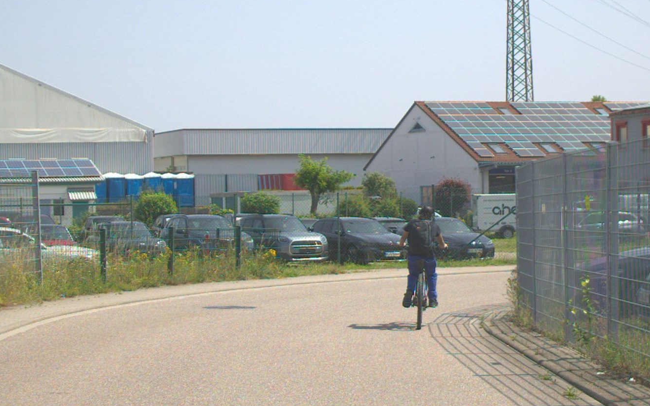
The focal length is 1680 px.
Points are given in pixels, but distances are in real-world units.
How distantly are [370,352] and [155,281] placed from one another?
534 inches

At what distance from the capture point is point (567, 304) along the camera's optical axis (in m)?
19.2

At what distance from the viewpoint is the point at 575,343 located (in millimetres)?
18255

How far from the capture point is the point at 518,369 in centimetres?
1587

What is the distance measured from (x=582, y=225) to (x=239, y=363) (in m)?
4.19

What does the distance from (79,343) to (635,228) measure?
21.4ft

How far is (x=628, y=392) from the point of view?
13589mm

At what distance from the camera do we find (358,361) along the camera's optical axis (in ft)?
54.6

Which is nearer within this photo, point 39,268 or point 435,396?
point 435,396

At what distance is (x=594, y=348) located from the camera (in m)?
17.0

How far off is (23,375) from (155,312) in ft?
30.7

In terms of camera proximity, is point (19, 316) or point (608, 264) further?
point (19, 316)

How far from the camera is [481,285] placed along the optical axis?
33.3 metres

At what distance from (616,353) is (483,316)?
9008 mm

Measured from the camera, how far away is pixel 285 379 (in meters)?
14.7

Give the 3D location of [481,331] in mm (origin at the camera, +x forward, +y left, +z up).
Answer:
(21191, -1976, -1614)

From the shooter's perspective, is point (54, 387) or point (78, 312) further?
point (78, 312)

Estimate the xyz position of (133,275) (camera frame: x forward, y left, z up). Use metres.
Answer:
(30.43, 3.48, -1.31)

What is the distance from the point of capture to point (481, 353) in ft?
58.3

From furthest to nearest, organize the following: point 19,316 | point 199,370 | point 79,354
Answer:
point 19,316 → point 79,354 → point 199,370

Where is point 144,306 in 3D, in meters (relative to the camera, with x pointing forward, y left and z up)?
(25.51, 2.75, -1.57)

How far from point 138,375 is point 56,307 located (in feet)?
32.4

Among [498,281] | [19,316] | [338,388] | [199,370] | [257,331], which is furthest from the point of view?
[498,281]
